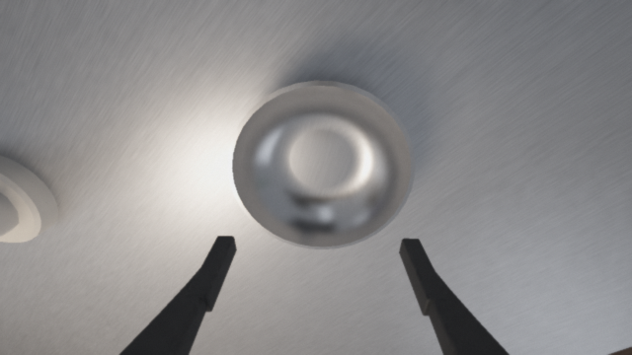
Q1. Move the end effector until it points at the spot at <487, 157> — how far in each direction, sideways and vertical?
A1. Right 5.6 in; up 0.0 in

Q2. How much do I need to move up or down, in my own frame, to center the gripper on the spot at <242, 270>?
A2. Down 5.5 in

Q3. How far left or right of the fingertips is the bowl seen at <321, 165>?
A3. Right 0.1 in

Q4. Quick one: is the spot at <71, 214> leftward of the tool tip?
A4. Yes

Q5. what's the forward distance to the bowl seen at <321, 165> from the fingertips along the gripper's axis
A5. 4.1 in

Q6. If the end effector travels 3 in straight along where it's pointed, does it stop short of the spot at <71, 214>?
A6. Yes

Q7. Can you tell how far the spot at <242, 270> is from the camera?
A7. 11.0 in

